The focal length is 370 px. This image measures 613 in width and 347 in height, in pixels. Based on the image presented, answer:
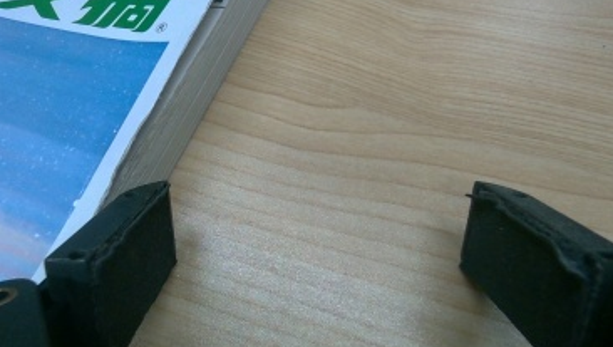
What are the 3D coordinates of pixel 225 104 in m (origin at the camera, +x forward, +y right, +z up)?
(0.126, -0.028, 0.024)

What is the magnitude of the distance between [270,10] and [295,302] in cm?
11.6

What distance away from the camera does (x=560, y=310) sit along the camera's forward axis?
0.206ft

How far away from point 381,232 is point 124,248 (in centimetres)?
6.9

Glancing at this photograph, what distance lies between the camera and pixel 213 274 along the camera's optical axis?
3.86 inches

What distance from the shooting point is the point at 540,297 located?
6.7 cm

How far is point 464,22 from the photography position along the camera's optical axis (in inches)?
5.96

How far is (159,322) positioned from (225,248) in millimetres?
25

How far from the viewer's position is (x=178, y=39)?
0.346 ft

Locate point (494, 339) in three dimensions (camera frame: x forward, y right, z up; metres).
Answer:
(0.093, 0.047, -0.042)

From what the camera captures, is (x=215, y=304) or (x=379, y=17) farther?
(x=379, y=17)

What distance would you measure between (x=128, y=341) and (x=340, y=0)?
146mm

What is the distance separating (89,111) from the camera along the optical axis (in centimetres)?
9.6

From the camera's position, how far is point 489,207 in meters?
0.079

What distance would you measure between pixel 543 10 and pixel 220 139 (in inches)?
5.66

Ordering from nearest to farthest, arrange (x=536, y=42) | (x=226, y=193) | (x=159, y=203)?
(x=159, y=203) → (x=226, y=193) → (x=536, y=42)

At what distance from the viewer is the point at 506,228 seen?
0.074 meters

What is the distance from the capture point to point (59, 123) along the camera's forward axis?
9.5cm

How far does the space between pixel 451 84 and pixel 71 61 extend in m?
0.126

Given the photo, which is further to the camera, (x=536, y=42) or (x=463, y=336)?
(x=536, y=42)

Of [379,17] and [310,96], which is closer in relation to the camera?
[310,96]

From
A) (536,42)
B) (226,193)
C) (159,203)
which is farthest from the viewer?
(536,42)

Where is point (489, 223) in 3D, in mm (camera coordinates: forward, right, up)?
(79, 39, -11)
